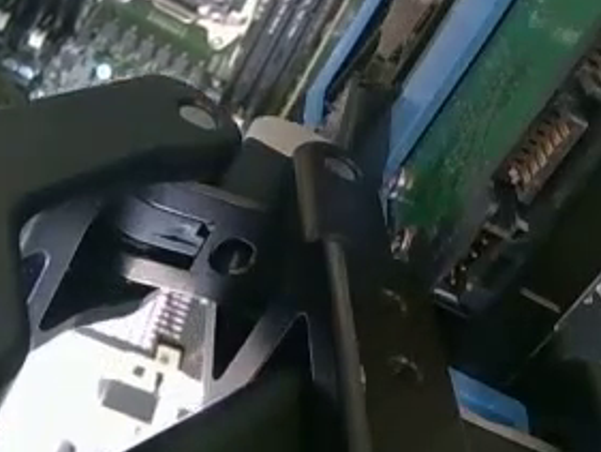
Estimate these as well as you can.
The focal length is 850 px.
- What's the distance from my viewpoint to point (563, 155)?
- ~4.0 in.
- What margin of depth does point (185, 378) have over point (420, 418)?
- ~13.6 in.
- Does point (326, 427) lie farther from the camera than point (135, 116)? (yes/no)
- No.
